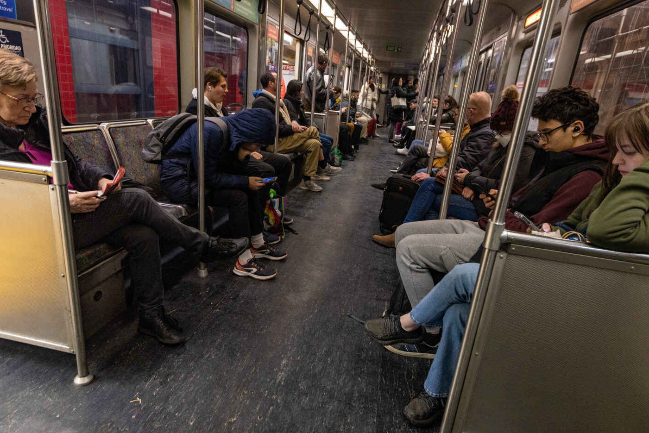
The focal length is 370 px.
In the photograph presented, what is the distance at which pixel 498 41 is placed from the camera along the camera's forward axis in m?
7.37

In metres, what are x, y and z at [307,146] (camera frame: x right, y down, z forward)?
(-0.25, -1.07, 5.65)

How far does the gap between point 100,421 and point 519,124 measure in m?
1.97

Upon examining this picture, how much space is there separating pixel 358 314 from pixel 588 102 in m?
1.86

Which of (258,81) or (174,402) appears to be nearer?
(174,402)

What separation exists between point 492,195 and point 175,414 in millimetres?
2327

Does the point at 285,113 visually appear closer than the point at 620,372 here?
No

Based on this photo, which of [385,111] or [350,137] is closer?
[350,137]

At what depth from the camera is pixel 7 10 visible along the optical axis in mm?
2157

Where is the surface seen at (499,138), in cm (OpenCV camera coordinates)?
(142, -64, 301)

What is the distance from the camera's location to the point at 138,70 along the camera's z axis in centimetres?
411

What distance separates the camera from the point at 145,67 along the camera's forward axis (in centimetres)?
420

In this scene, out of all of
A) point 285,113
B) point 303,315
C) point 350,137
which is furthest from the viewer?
point 350,137

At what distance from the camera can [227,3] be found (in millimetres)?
5231

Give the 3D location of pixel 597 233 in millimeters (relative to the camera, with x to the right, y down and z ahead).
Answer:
(829, 51, 1117)

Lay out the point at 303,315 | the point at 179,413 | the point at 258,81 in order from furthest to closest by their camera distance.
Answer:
the point at 258,81 > the point at 303,315 > the point at 179,413

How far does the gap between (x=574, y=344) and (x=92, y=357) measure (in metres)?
2.19

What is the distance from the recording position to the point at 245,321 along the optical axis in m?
2.36

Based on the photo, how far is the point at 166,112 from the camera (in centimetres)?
465

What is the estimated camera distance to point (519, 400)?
1347mm

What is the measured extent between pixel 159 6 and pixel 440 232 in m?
4.06

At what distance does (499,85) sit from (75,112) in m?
6.45

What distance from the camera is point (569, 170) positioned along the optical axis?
1.88 m
